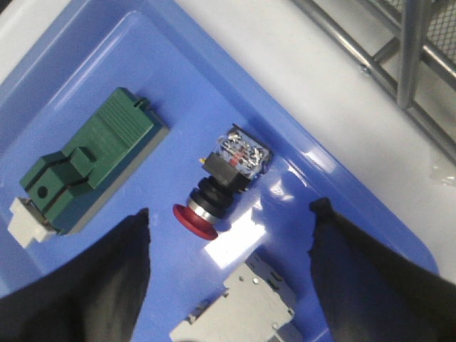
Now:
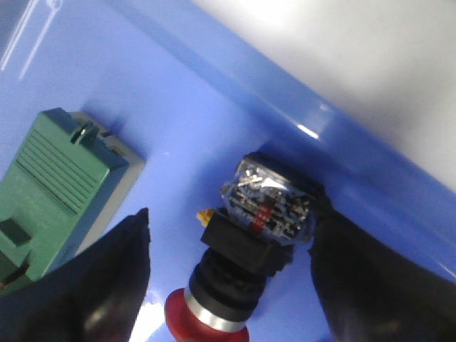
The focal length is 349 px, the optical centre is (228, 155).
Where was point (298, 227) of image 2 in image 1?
[254, 164]
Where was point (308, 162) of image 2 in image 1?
[267, 137]
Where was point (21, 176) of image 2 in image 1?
[98, 122]
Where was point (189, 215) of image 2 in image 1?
[192, 164]
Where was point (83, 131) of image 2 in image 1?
[141, 101]
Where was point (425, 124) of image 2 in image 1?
[330, 123]
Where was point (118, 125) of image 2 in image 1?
[157, 106]
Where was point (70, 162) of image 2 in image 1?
[131, 117]
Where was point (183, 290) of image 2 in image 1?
[184, 202]
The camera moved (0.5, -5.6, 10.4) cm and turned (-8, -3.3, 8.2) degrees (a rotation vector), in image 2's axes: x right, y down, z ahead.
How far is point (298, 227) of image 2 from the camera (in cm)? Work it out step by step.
In image 1: (254, 164)
Lens distortion: small
Without the rotation = (254, 164) rotated by (8, 3.3, -8.2) degrees = (272, 110)
Shift in y = 110 − 227 = -117 px
Pixels from centre = 110 − 155 = -45 px
Depth = (focal length × move down − pixels from centre × move ahead) ÷ shift = (349 × (-5.6) − (-45) × 10.4) ÷ (-117) = (-1954.4 − (-468)) ÷ (-117) = -1486.4 ÷ (-117) = 12.7 cm
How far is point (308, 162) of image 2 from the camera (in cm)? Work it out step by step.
In image 1: (267, 137)
Lens distortion: small
Without the rotation = (267, 137) rotated by (8, 3.3, -8.2) degrees = (282, 80)
Shift in y = 80 − 162 = -82 px
Pixels from centre = 80 − 155 = -75 px
Depth = (focal length × move down − pixels from centre × move ahead) ÷ shift = (349 × (-5.6) − (-75) × 10.4) ÷ (-82) = (-1954.4 − (-780)) ÷ (-82) = -1174.4 ÷ (-82) = 14.3 cm
